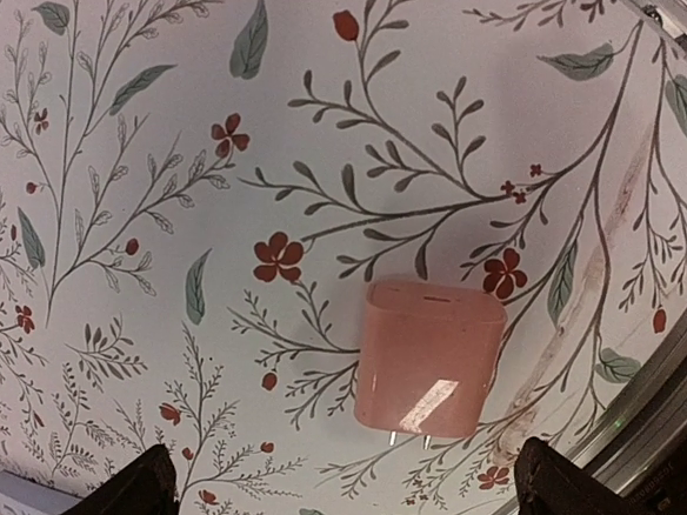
What's the depth of the point at (606, 73) in this frame (inches)? Return JSON. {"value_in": 4.1}
What's the straight distance from the point at (544, 89) over to the point at (328, 139) (inches)? Return JSON. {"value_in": 2.8}
Depth estimate for the point at (549, 429), please. [inches] Return JSON. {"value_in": 5.4}
The point at (13, 158): more than 3 inches from the lens or not? Return JSON. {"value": true}
For the log: distance between the point at (666, 93) and the point at (606, 73) (inches)? Return JSON. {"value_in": 1.0}
